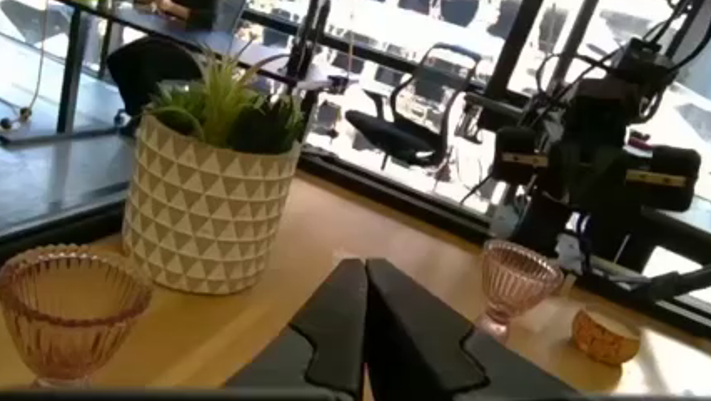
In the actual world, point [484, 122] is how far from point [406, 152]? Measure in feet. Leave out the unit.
6.8
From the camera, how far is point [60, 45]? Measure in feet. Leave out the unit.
13.0
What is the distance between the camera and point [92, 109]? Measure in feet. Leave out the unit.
11.1
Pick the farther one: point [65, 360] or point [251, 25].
point [251, 25]
